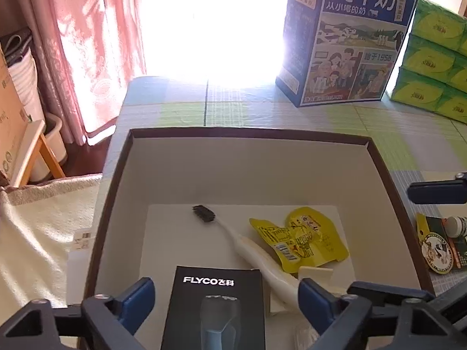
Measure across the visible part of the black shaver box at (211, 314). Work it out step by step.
True span ≈ 7.8 cm
Endpoints: (166, 316), (264, 313)
Span in pixels = √((264 - 166)² + (316 - 313)²) = 98 px
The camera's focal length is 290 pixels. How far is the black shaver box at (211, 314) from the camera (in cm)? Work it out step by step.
Distance = focal length · true span / span in pixels = 290 · 7.8 / 98 = 23.1 cm
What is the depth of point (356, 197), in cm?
29.9
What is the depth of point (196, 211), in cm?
33.2
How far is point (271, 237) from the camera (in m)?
0.30
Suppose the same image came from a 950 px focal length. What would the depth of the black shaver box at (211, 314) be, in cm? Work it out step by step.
Distance = focal length · true span / span in pixels = 950 · 7.8 / 98 = 75.6 cm
